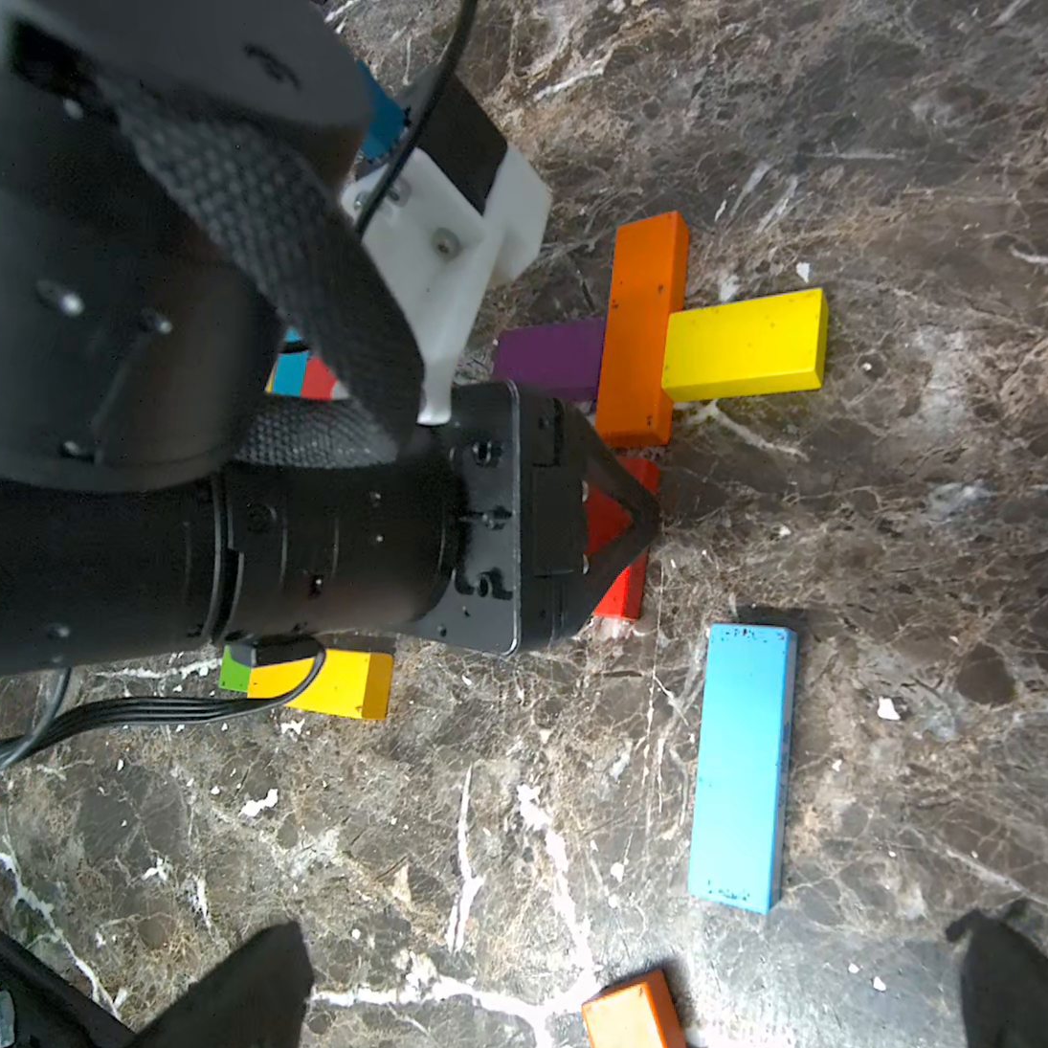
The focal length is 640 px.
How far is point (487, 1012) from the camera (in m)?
0.265
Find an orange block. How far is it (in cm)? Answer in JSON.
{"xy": [652, 241], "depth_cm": 26.8}
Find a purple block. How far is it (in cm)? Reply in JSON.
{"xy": [549, 361], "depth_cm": 28.4}
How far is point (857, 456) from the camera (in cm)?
22.9
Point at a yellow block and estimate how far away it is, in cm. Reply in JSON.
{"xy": [741, 348], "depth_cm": 24.0}
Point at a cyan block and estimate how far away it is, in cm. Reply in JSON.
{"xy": [735, 863], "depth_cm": 21.3}
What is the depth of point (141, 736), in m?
0.418
